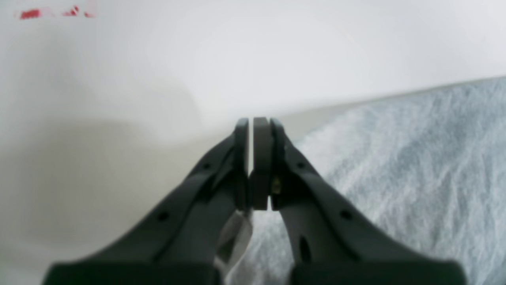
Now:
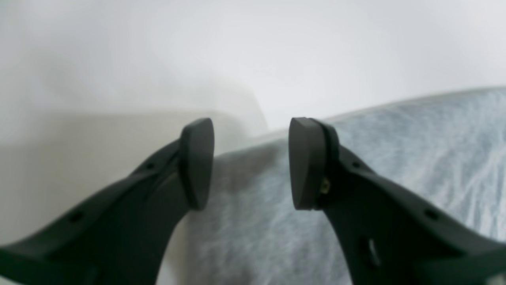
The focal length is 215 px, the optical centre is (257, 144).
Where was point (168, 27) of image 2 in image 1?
[199, 54]
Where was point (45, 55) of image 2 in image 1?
[126, 74]
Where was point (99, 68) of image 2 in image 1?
[156, 81]
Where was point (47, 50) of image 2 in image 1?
[127, 71]
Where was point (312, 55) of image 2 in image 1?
[298, 65]
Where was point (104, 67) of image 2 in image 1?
[159, 80]
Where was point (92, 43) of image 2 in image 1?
[152, 66]
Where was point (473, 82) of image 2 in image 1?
[443, 78]
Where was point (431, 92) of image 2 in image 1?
[402, 88]
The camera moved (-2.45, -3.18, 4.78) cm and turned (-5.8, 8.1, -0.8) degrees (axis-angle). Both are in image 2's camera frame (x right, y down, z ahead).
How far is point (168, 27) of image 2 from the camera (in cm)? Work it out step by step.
Match in image 1: (199, 54)
Lens distortion: small
Corrected for the turn = (199, 54) rotated by (5.8, -8.1, 0.8) degrees = (162, 20)
Disparity in y = 20 - 27 = -7 px, too small to triangulate
Estimated depth: about 12.2 cm
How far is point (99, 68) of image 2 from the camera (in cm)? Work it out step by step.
Match in image 1: (156, 81)
Lens distortion: small
Corrected for the turn = (156, 81) rotated by (5.8, -8.1, 0.8) degrees = (112, 48)
Disparity in y = 48 - 68 = -20 px
Pixels from centre = 48 - 144 = -96 px
Depth = (focal length * move down - pixels from centre * move ahead) / disparity = (215 * (-3.18) - (-96) * 4.78) / (-20) = (-683.7 - (-458.88)) / (-20) = -224.82 / (-20) = 11.2 cm
